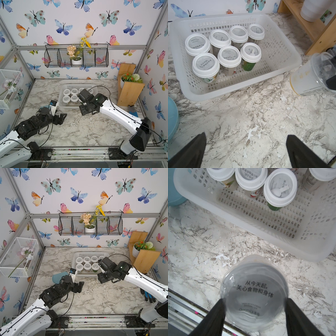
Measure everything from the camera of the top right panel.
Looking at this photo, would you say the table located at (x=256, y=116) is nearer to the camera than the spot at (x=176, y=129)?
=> no
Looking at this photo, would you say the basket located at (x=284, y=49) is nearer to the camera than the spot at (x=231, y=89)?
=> no
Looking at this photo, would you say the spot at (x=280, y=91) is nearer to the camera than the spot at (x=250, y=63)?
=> no
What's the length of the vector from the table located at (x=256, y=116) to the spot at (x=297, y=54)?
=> approx. 22.9cm
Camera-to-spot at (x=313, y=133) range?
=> approx. 32.8cm
